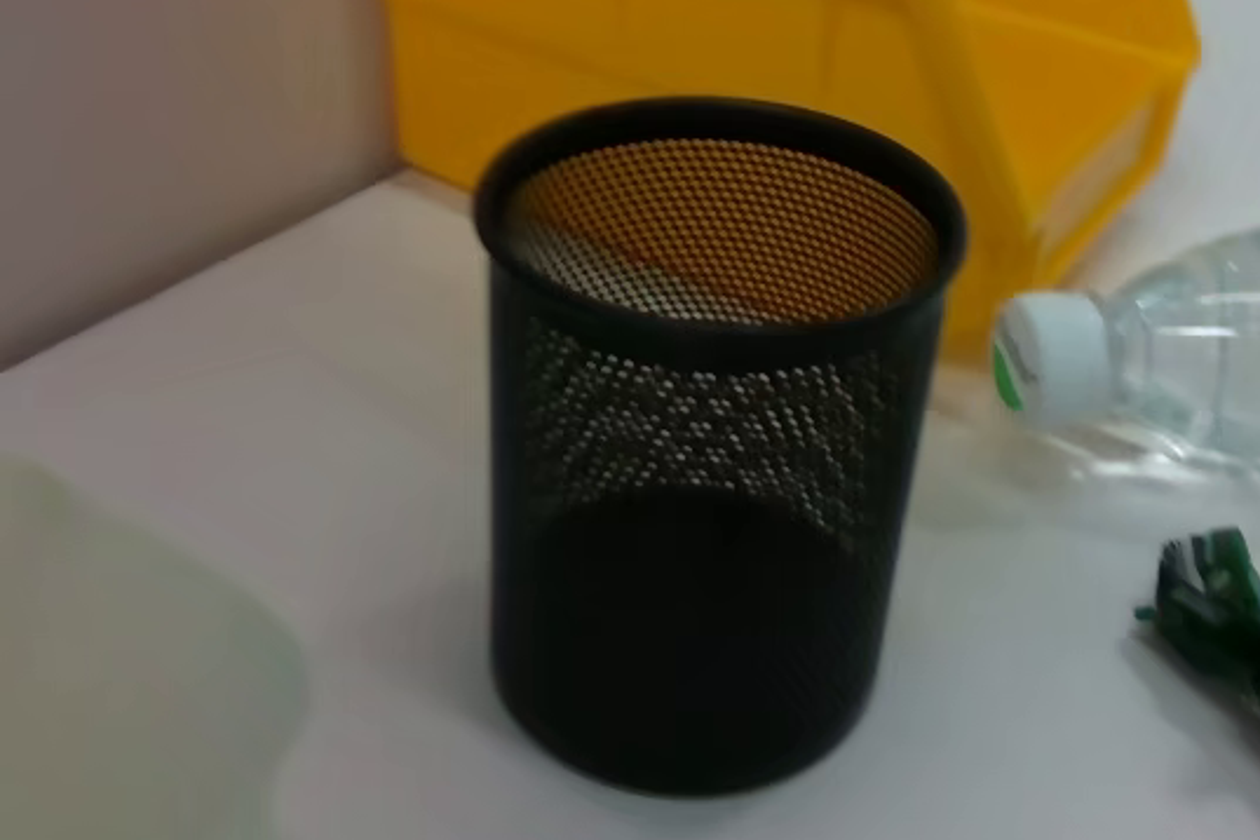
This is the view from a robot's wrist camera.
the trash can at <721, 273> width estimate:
7 cm
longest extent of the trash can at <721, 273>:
13 cm
